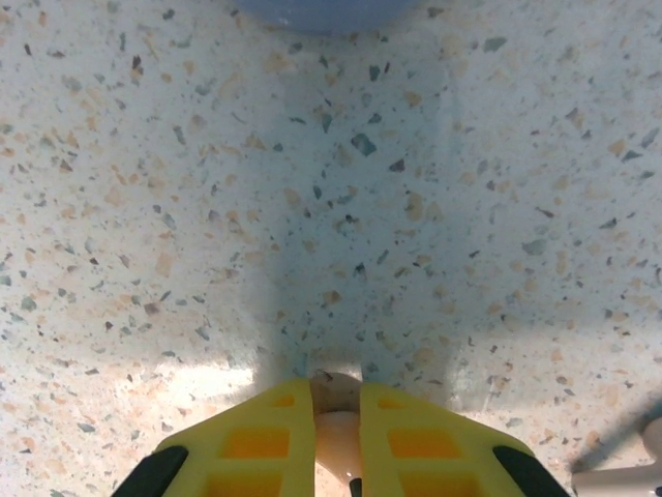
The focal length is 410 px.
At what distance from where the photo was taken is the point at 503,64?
0.071 metres

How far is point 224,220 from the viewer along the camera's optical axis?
83 mm

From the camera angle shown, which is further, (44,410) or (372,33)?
(44,410)

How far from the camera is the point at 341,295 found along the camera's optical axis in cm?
8.7

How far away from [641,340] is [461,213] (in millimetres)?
49

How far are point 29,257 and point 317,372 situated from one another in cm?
6.9

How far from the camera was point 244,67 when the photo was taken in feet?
0.242

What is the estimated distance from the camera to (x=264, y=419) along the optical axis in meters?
0.073

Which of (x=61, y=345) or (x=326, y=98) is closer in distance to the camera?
(x=326, y=98)

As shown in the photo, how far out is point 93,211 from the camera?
0.084m

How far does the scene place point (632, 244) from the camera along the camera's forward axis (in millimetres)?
80

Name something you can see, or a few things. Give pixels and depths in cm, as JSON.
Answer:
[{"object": "pale bud", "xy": [335, 435], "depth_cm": 8.9}]

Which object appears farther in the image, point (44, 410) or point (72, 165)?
point (44, 410)

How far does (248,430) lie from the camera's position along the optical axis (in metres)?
0.071

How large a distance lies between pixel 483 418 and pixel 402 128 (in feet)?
0.226

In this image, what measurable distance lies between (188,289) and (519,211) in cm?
7.1

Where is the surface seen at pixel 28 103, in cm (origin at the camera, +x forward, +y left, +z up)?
(7.8, 5.9, 2.9)

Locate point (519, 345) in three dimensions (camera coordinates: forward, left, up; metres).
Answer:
(0.088, -0.041, -0.020)
